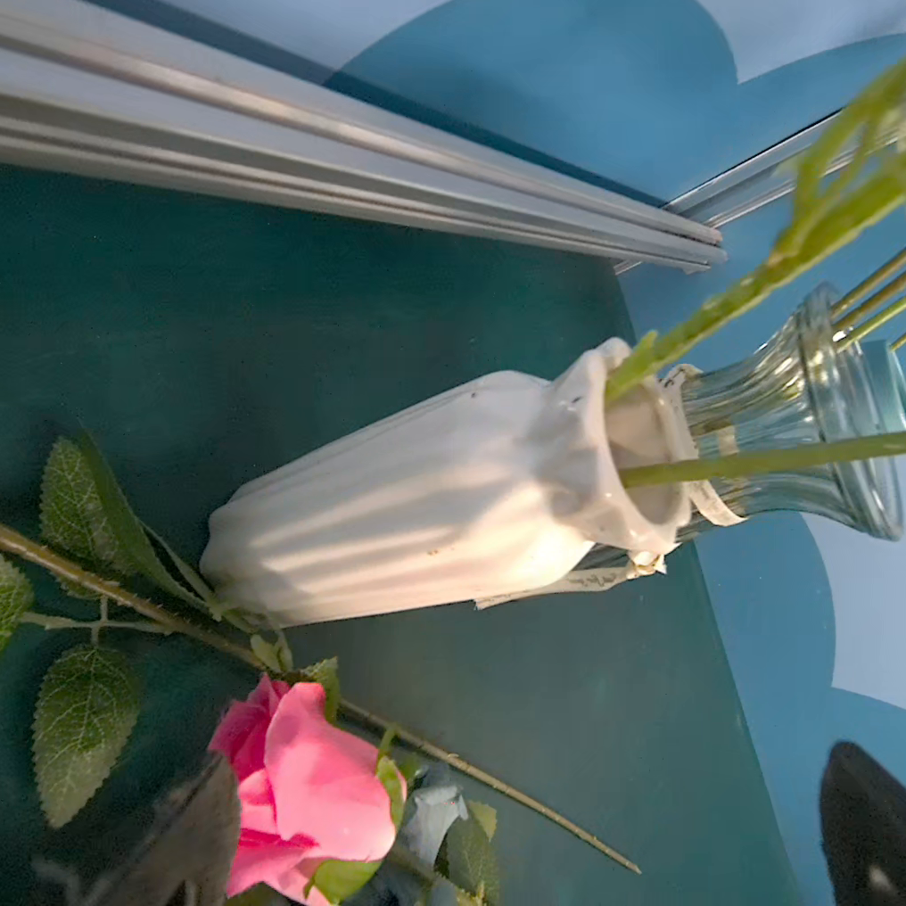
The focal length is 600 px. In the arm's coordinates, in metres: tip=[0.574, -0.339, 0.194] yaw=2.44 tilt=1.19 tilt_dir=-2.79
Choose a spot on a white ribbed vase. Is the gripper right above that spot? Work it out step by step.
White ribbed vase: pixel (426, 504)
Going straight down, the gripper lands at: (130, 745)
Gap right in the image ≈ 0.022 m
Gap up in the image ≈ 0.056 m
Image right, in the arm's axes = (cos(yaw), sin(yaw)) = (cos(2.44), sin(2.44)) = (-0.764, 0.645)
Image up, in the arm's axes = (-sin(yaw), cos(yaw)) = (-0.645, -0.764)
Move = gap right * image right + gap up * image up = 0.022 * (-0.764, 0.645) + 0.056 * (-0.645, -0.764) = (-0.053, -0.029) m
New position = tip + move = (0.574, -0.339) + (-0.053, -0.029) = (0.521, -0.368) m
Length of the move = sqrt((-0.053)^2 + (-0.029)^2) = 0.060 m
Lined up (within 0.02 m)? 0.060 >= 0.02, so no
